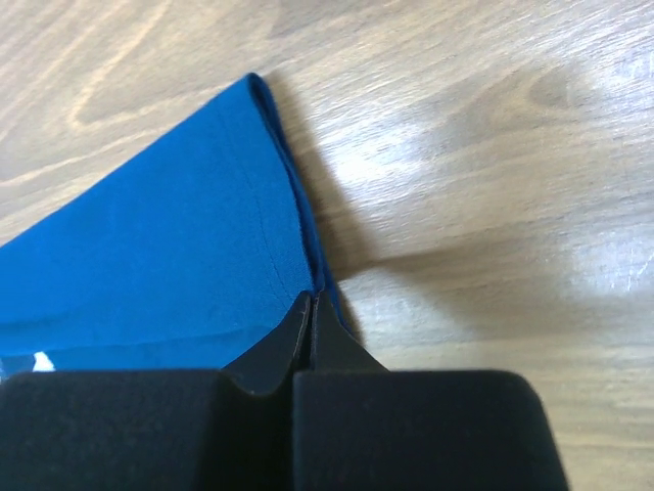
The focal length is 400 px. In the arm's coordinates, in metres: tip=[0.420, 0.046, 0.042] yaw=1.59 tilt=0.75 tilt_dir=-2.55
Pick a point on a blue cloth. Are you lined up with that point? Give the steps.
Blue cloth: at (176, 263)
Where the gripper would land if lowered straight down: (344, 278)
Gap right in the image ~ -0.093 m
Gap up in the image ~ -0.004 m
Image right, in the arm's axes = (cos(yaw), sin(yaw)) = (cos(1.59), sin(1.59)) = (-0.019, 1.000)
Image up, in the arm's axes = (-sin(yaw), cos(yaw)) = (-1.000, -0.019)
Move = gap right * image right + gap up * image up = -0.093 * (-0.019, 1.000) + (-0.004) * (-1.000, -0.019) = (0.006, -0.093) m
Goal = tip + move = (0.420, 0.046) + (0.006, -0.093) = (0.426, -0.047) m
Distance to move = sqrt(0.006**2 + (-0.093)**2) = 0.093 m
Lined up (within 0.02 m)? 0.093 >= 0.02, so no
